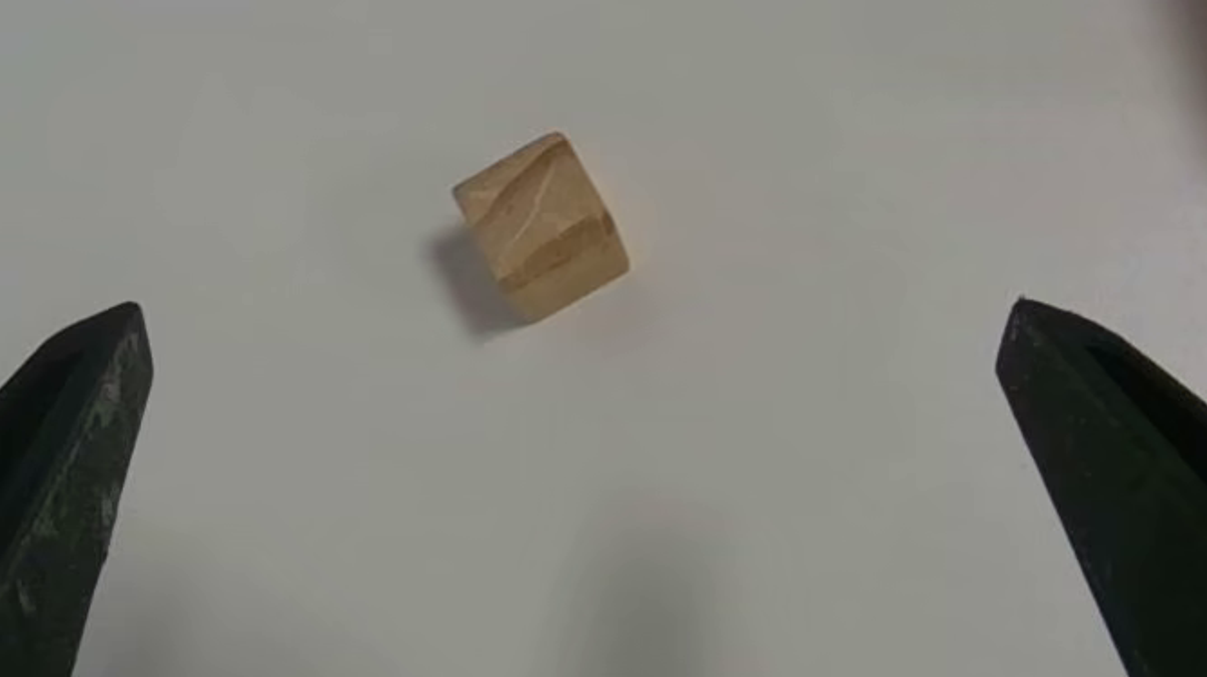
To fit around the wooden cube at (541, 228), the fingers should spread 2.7 cm.
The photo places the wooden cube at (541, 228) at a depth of 22.3 cm.
